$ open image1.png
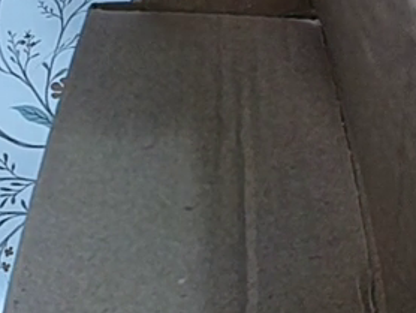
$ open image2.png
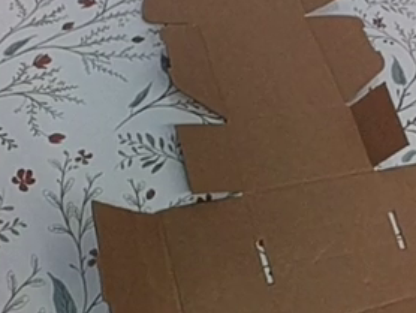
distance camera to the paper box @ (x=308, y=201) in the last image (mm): 359
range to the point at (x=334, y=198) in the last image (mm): 363
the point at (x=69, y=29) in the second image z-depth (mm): 412
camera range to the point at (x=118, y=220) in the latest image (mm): 308
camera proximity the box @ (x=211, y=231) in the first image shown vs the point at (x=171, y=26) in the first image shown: box @ (x=211, y=231) in the first image shown
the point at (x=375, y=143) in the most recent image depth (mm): 379
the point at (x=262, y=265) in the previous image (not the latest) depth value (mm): 80
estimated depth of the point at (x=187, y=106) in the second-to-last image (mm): 100
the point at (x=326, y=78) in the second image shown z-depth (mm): 415
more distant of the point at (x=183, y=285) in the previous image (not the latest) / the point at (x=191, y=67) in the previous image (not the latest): point at (x=191, y=67) in the previous image (not the latest)
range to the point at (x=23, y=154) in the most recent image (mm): 352
